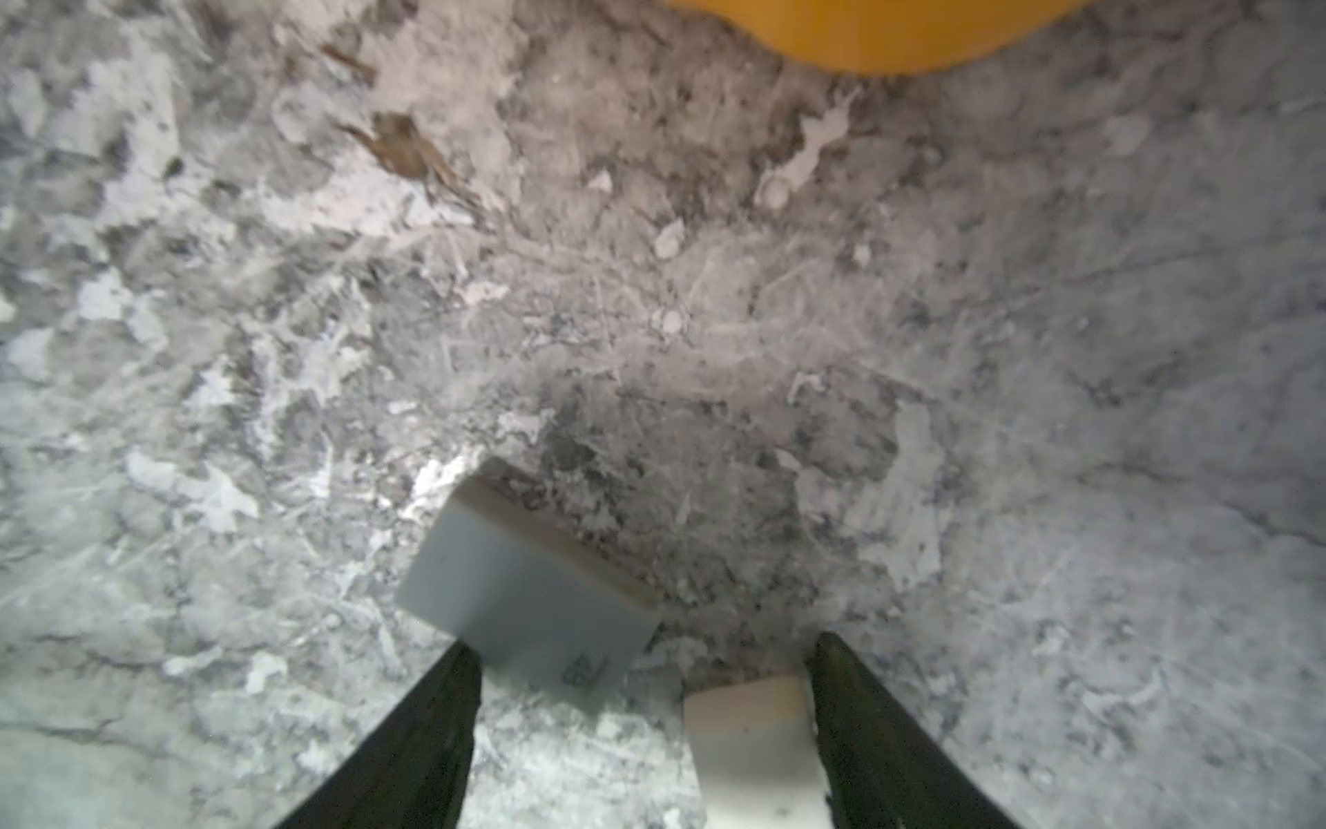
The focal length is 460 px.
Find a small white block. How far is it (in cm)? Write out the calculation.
Pixel: (753, 745)
Endpoints: (696, 771), (818, 749)
Apparent size = sqrt((818 - 696)^2 + (771 - 749)^2) = 124 px
True size ≈ 2.4 cm
Depth = focal length * true size / apparent size = 460 * 2.4 / 124 = 8.9 cm
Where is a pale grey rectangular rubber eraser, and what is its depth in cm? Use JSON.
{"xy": [524, 595], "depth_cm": 8.5}
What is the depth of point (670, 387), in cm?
8.7
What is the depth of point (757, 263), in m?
0.082
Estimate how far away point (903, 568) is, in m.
0.093
